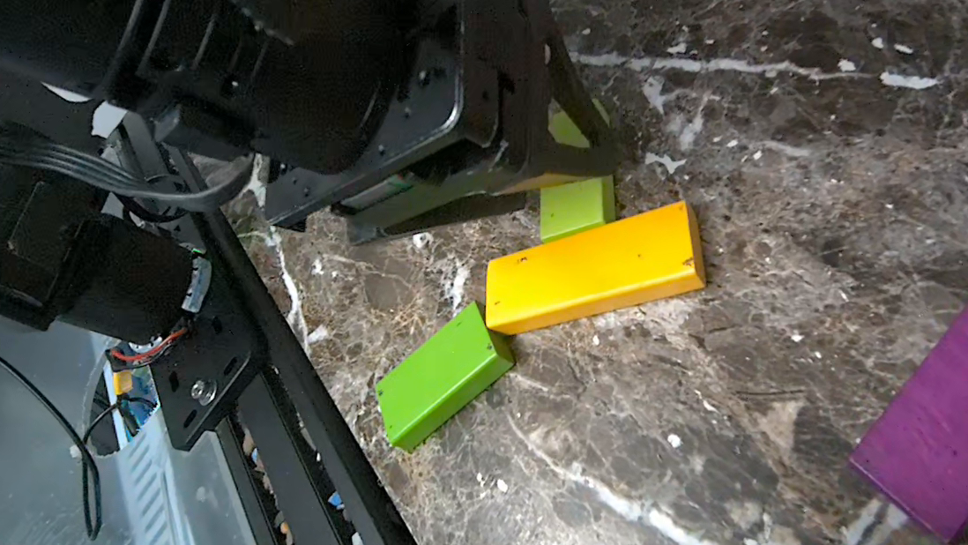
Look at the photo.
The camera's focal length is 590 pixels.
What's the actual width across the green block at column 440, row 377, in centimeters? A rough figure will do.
3
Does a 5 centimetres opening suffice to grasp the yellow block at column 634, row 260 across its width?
Yes.
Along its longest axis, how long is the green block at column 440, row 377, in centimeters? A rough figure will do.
6
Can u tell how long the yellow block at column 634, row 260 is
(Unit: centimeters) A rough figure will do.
9
